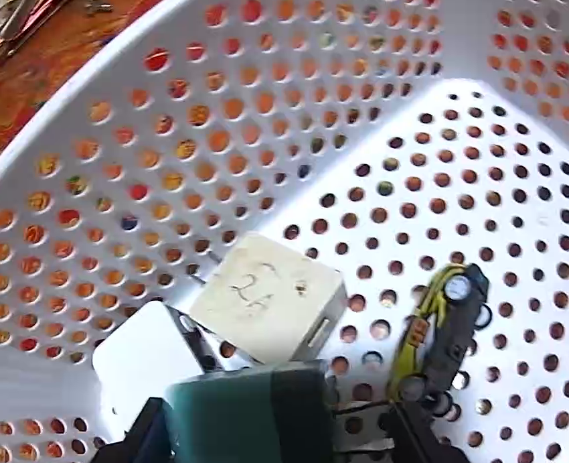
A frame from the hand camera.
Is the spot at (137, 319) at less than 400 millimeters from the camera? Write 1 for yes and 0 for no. 1
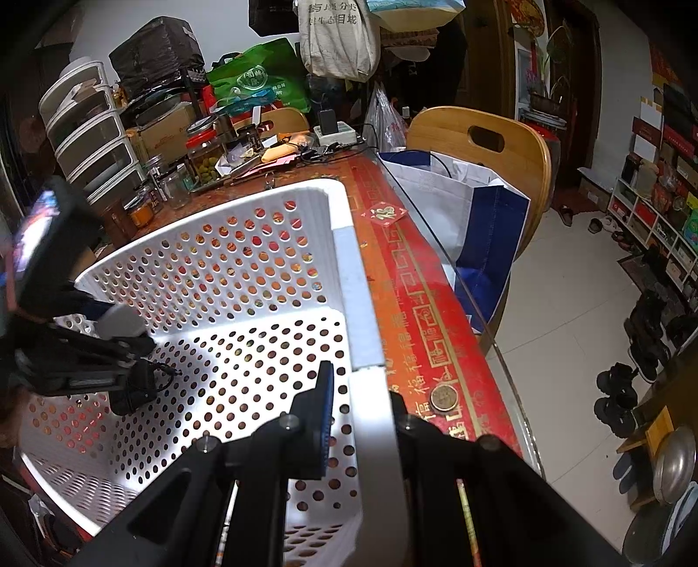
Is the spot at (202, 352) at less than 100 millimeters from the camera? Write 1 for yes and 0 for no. 0
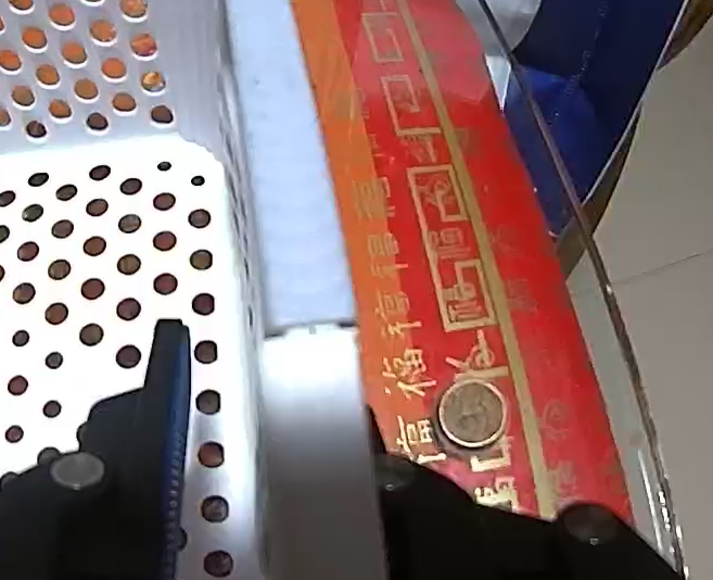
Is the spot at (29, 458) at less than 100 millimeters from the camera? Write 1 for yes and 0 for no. 0
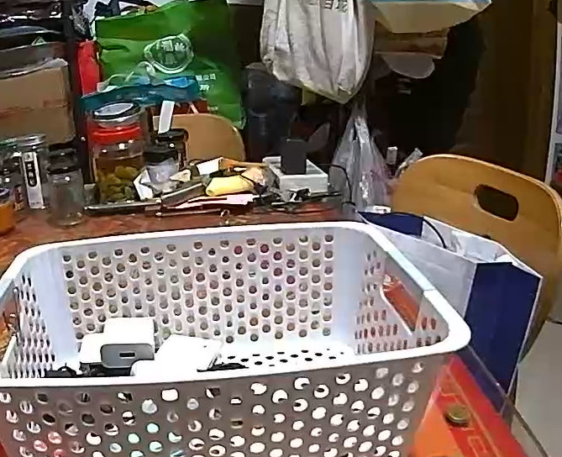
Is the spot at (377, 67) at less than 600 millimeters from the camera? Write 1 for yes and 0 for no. 0
